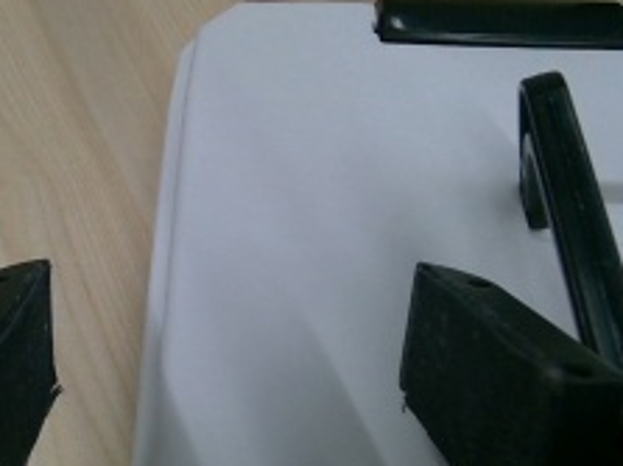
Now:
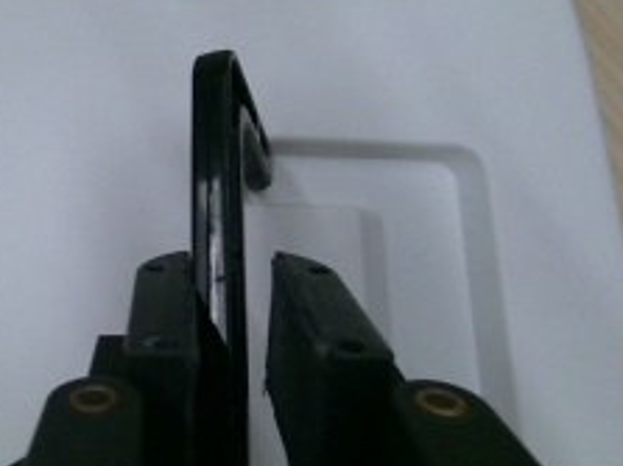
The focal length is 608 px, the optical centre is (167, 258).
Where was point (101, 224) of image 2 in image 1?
[391, 254]
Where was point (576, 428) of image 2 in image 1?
out of view
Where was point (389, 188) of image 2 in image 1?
out of view
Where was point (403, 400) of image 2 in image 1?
on the gripper
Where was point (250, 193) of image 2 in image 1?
[529, 233]
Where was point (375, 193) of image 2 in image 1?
out of view
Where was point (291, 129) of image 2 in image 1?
hidden
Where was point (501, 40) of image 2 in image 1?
out of view
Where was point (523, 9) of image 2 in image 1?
out of view
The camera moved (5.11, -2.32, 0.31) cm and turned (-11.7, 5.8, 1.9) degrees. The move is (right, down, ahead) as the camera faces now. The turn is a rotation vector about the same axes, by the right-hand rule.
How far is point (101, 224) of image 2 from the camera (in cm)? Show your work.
In image 1: (391, 254)
Lens distortion: small
With the camera's turn undone = (391, 254) rotated by (11.7, -5.8, -1.9) degrees = (325, 124)
Parallax in x = 325 - 101 = 224 px
Pixels from centre = 325 - 167 = 158 px
Depth = (focal length * move right - pixels from centre * move ahead) / parallax = (608 * 5.11 - 158 * 0.31) / 224 = (3106.88 - 48.98) / 224 = 3057.9 / 224 = 13.7 cm
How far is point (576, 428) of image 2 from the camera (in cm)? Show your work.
In image 1: out of view, so can't triangulate
Depth: about 12.9 cm
